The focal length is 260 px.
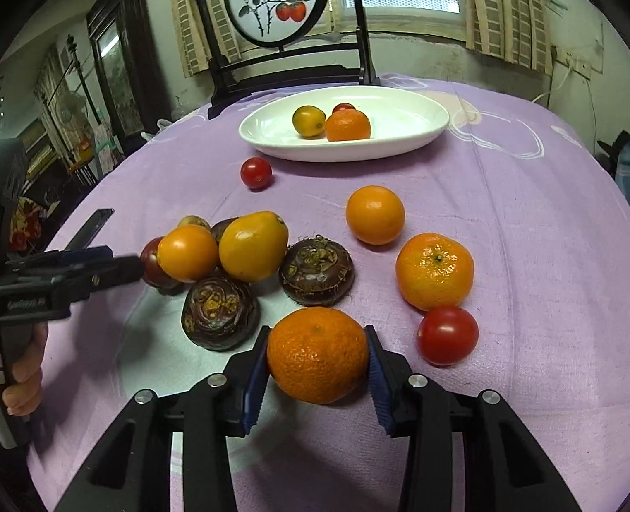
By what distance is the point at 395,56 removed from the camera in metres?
0.754

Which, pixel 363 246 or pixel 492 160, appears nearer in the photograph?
pixel 363 246

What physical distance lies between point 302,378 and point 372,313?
0.060 metres

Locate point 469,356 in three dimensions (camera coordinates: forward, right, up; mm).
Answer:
(105, 79, -50)

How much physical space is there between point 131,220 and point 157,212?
4.6 cm

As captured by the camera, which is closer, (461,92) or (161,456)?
(161,456)

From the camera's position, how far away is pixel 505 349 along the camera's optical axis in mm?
101

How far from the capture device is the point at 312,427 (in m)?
0.098

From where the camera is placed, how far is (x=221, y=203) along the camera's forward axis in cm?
22.6

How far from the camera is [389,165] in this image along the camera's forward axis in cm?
22.4

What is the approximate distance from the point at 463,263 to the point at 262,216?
0.106 metres

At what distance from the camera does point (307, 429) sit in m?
0.098

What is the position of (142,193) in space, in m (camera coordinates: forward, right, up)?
(0.289, -0.240, 0.091)

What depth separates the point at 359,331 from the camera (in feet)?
0.338

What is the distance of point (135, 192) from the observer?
30.0 cm

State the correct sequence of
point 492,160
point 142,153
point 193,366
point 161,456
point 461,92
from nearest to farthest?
point 161,456, point 193,366, point 492,160, point 461,92, point 142,153

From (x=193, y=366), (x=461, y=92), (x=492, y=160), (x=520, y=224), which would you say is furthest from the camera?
(x=461, y=92)

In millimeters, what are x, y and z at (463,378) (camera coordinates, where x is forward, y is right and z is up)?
(99, 73, -59)

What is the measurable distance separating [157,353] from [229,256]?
8.5cm

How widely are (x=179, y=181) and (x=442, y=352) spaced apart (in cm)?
32.5

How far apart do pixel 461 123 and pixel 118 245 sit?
449mm

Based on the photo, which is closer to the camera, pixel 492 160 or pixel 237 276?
pixel 237 276

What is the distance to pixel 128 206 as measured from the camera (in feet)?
0.904
